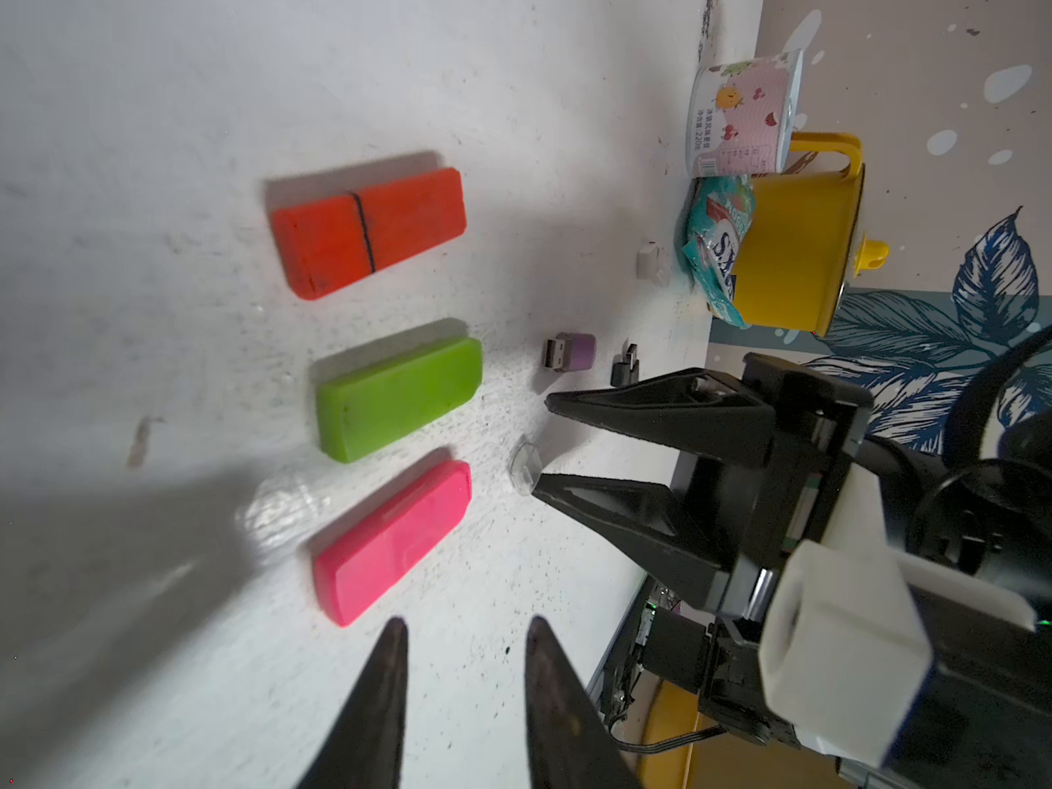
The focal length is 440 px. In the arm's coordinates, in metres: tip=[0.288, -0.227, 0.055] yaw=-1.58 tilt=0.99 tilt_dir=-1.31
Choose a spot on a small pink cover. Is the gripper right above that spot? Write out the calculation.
Small pink cover: pixel (365, 563)
Spot straight below the gripper: (361, 579)
Error right in the image ≈ 0.001 m
Error up in the image ≈ 0.003 m
Image right, in the arm's axes = (cos(yaw), sin(yaw)) = (cos(-1.58), sin(-1.58)) = (-0.009, -1.000)
Image up, in the arm's axes = (-sin(yaw), cos(yaw)) = (1.000, -0.009)
Move = error right × image right + error up × image up = 0.001 × (-0.009, -1.000) + 0.003 × (1.000, -0.009) = (0.003, -0.001) m
New position = tip + move = (0.288, -0.227) + (0.003, -0.001) = (0.291, -0.228) m
Distance to move = √(0.003² + (-0.001)²) = 0.003 m
Lined up (within 0.02 m)? 0.003 < 0.02, so yes
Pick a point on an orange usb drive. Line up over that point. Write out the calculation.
Orange usb drive: pixel (343, 237)
Spot straight below the gripper: (361, 579)
Error right in the image ≈ -0.002 m
Error up in the image ≈ 0.078 m
Image right, in the arm's axes = (cos(yaw), sin(yaw)) = (cos(-1.58), sin(-1.58)) = (-0.009, -1.000)
Image up, in the arm's axes = (-sin(yaw), cos(yaw)) = (1.000, -0.009)
Move = error right × image right + error up × image up = -0.002 × (-0.009, -1.000) + 0.078 × (1.000, -0.009) = (0.078, 0.001) m
New position = tip + move = (0.288, -0.227) + (0.078, 0.001) = (0.366, -0.226) m
Distance to move = √(0.078² + 0.001²) = 0.078 m
Lined up before moving (within 0.02 m)? 0.078 ≥ 0.02, so no
